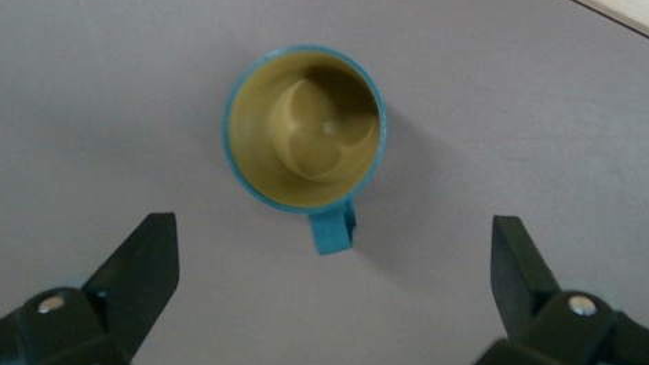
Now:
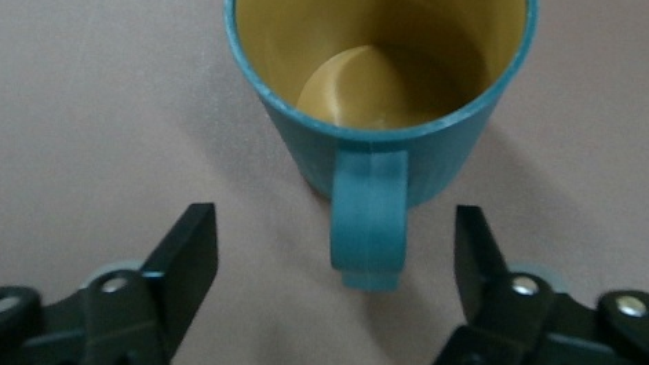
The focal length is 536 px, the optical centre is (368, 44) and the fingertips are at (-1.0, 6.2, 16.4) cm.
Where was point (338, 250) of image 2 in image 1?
[319, 252]
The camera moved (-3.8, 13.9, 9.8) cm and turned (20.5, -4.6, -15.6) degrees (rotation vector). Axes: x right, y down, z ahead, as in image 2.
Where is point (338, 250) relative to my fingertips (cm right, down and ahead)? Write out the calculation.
Same point in image 1: (319, 252)
Lens distortion: small
Corrected for the turn = (319, 252) rotated by (-20.5, 4.6, 15.6) degrees = (259, 493)
Shift in y = 493 − 250 = 243 px
Pixels from centre = 493 − 44 = 449 px
Depth = (focal length × move down − pixels from centre × move ahead) / shift = (536 × 13.9 − 449 × 9.8) / 243 = (7450.4 − 4400.2) / 243 = 3050.2 / 243 = 12.6 cm
Right of the camera = (x − centre x) × depth / focal length = (338 − 368) × 12.6 / 536 = -0.7 cm
Down from the camera = (y − centre y) × depth / focal length = (250 − 44) × 12.6 / 536 = 4.8 cm
From the fingertips = (right, down, depth) − fingertips = (-0.7, 4.8, 12.6) − (-1.0, 6.2, 16.4) = (0.3, -1.4, -3.8) cm
Would the fingertips close on that exact spot? maybe
